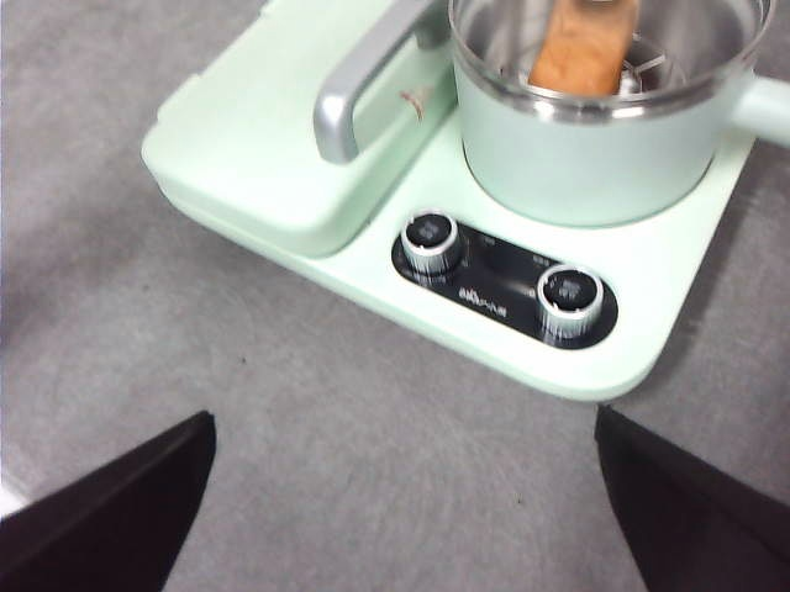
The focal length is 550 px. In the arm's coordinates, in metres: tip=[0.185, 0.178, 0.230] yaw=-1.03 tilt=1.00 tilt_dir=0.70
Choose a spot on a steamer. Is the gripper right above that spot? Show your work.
Steamer: at (593, 153)
Spot straight below the gripper: (496, 576)
Offset right in the image: about 0.072 m
Offset up in the image: about 0.169 m
Image right, in the arm's axes = (cos(yaw), sin(yaw)) = (cos(-1.03), sin(-1.03)) = (0.515, -0.857)
Image up, in the arm's axes = (-sin(yaw), cos(yaw)) = (0.857, 0.515)
Move = offset right * image right + offset up * image up = 0.072 * (0.515, -0.857) + 0.169 * (0.857, 0.515) = (0.182, 0.025) m
Goal = tip + move = (0.185, 0.178) + (0.182, 0.025) = (0.367, 0.203) m
Length of the move = sqrt(0.182^2 + 0.025^2) = 0.184 m
Lined up (within 0.02 m)? 0.184 >= 0.02, so no
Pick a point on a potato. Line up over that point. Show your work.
Potato: at (580, 49)
Spot straight below the gripper: (496, 576)
Offset right in the image: about 0.075 m
Offset up in the image: about 0.224 m
Image right, in the arm's axes = (cos(yaw), sin(yaw)) = (cos(-1.03), sin(-1.03)) = (0.515, -0.857)
Image up, in the arm's axes = (-sin(yaw), cos(yaw)) = (0.857, 0.515)
Move = offset right * image right + offset up * image up = 0.075 * (0.515, -0.857) + 0.224 * (0.857, 0.515) = (0.231, 0.051) m
Goal = tip + move = (0.185, 0.178) + (0.231, 0.051) = (0.416, 0.229) m
Length of the move = sqrt(0.231^2 + 0.051^2) = 0.237 m
Lined up before moving (within 0.02 m)? 0.237 >= 0.02, so no
